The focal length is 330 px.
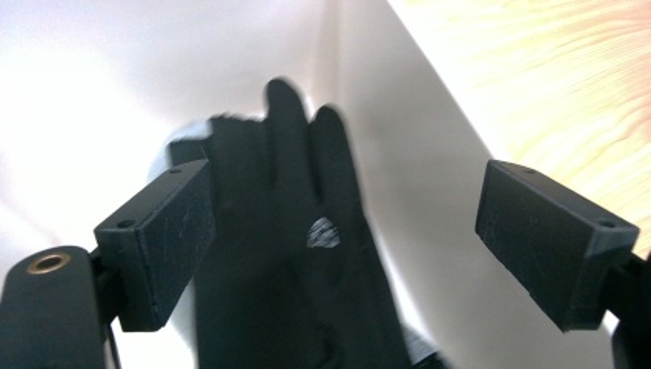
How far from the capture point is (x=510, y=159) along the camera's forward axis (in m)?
0.30

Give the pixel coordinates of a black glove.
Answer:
[300,254]

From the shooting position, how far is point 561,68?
13.91 inches

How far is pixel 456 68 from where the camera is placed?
1.085ft

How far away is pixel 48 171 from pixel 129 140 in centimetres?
5.6

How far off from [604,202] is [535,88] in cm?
12.6

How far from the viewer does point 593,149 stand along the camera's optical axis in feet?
1.04

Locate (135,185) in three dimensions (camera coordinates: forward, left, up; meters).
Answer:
(0.240, 0.138, 0.000)

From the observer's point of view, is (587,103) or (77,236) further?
(587,103)

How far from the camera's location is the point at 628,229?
0.208 ft

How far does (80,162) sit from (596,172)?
1.429 feet

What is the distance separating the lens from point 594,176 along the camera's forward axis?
1.004 feet

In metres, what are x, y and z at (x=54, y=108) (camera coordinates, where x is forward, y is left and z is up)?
(0.247, 0.203, 0.057)

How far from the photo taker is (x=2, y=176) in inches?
8.99

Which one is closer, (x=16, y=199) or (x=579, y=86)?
(x=16, y=199)

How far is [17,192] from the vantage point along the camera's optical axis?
8.89 inches

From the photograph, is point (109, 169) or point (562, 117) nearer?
point (109, 169)

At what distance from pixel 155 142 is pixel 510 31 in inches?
14.82
